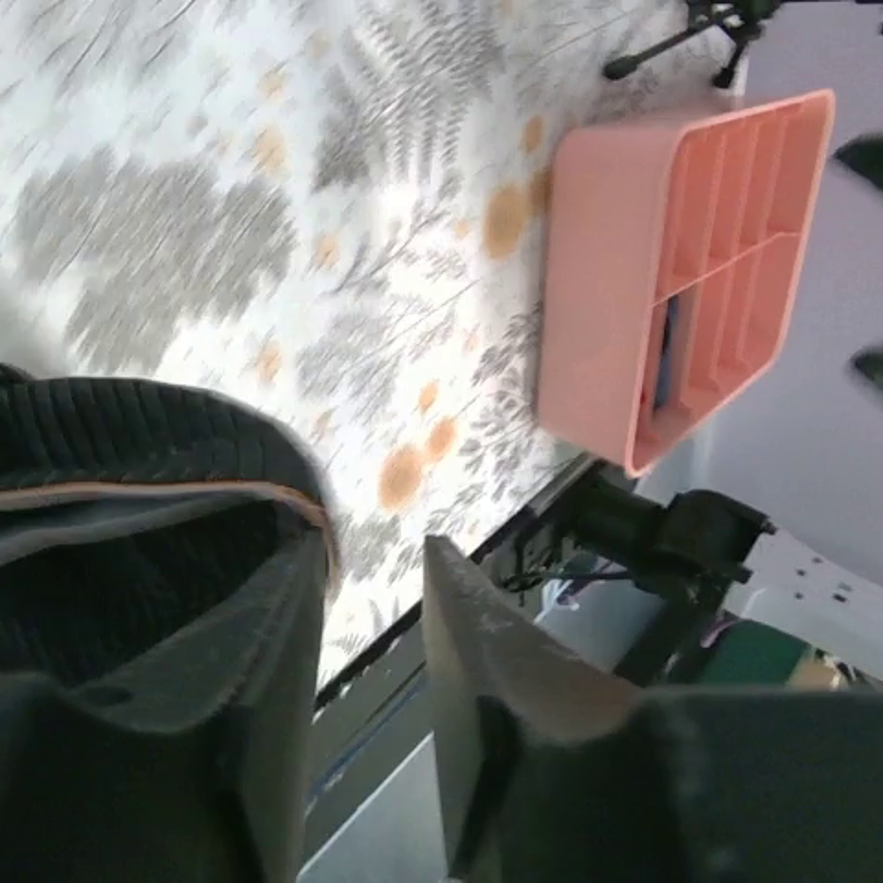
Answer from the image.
1. Check: the fabric near (206, 194) lies to the left of the end effector? Yes or no?
Yes.
2. fingertips to the fabric near (206, 194), forward component along the tool axis only (millimeters)?
Still 213 mm.
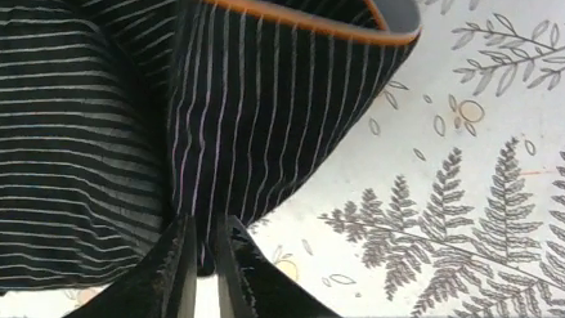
3. Check: the soft black pinstriped underwear lies to the left of the end effector? Yes or no?
Yes.
4. fingertips to the soft black pinstriped underwear, forward component along the tool axis only (millimeters)?
Still 63 mm.
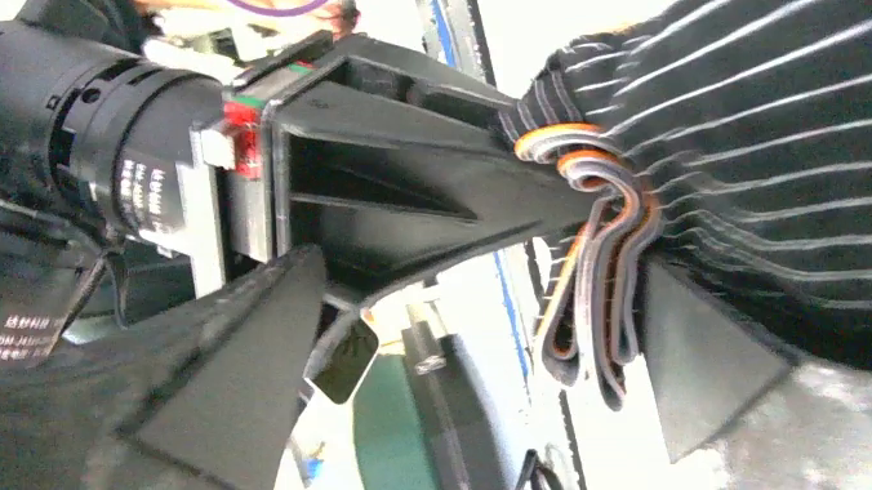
5. Check: the fabric near (839, 173) lies to the left of the end effector? Yes or no?
No.
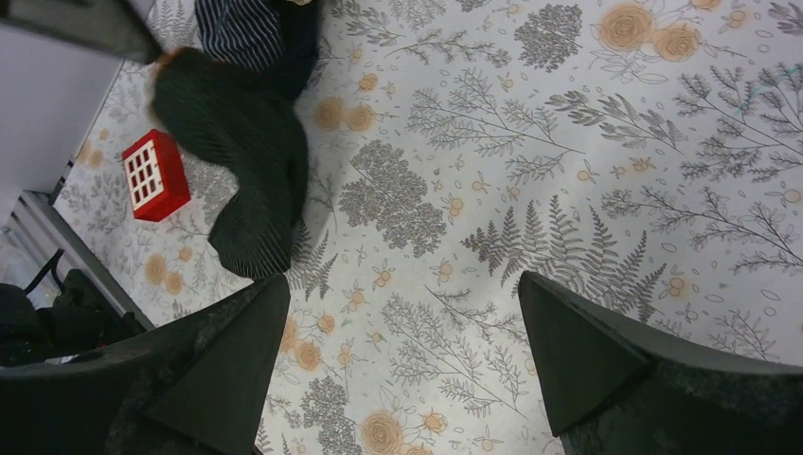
6. Check: the fabric near (240, 130) lies to the left of the end effector? Yes or no?
Yes.
